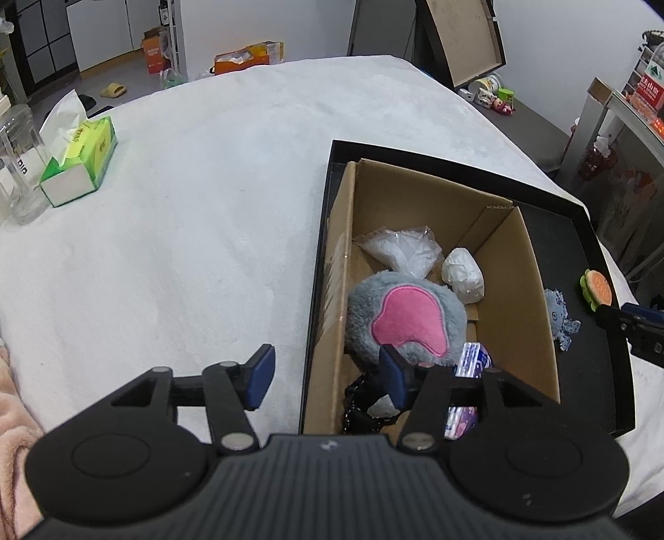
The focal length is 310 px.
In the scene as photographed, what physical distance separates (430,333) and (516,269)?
10.7 centimetres

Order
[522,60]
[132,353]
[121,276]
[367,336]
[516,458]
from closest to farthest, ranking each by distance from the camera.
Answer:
1. [516,458]
2. [367,336]
3. [132,353]
4. [121,276]
5. [522,60]

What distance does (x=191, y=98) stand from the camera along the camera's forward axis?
46.3 cm

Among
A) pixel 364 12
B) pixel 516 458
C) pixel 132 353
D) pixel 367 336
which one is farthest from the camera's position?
pixel 364 12

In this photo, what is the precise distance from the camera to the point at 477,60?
655 mm

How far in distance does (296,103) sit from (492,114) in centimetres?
52.5

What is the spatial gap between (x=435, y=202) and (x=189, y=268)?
0.236 meters

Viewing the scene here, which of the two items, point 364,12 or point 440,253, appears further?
point 364,12

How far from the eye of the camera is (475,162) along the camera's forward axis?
433 mm

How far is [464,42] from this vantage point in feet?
1.986

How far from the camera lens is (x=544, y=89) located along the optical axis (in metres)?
0.674

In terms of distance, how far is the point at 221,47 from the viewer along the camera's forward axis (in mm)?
1096

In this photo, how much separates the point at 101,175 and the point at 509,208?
0.512 m

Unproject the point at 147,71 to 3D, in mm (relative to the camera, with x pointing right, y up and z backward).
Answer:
(-1192, 1362, -1449)

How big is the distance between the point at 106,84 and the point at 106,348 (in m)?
2.191

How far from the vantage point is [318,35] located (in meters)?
1.271

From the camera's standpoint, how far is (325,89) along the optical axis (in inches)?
19.85

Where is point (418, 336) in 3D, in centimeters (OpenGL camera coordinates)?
(5.8, -3.8, -18.8)

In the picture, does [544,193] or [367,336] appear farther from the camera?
[544,193]

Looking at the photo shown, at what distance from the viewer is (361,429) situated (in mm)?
199

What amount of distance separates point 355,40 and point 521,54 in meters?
1.035

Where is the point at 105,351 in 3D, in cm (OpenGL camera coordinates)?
(-20.5, -6.9, -22.5)

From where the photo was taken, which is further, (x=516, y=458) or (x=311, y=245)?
(x=311, y=245)
